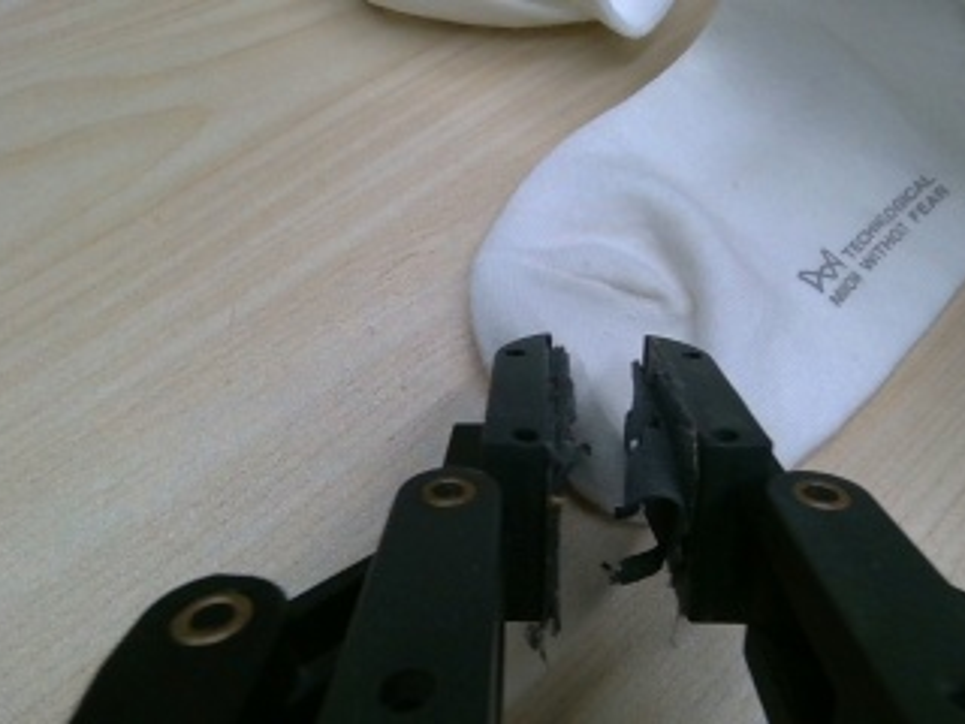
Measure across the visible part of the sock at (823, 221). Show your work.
Physical size ~ 8.2 cm
Edge pixels: (681, 59), (922, 334)
Size in the image = sqrt((922 - 681)**2 + (334 - 59)**2) = 366 px
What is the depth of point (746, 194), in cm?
13.1
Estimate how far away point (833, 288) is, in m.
0.122
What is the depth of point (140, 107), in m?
0.141
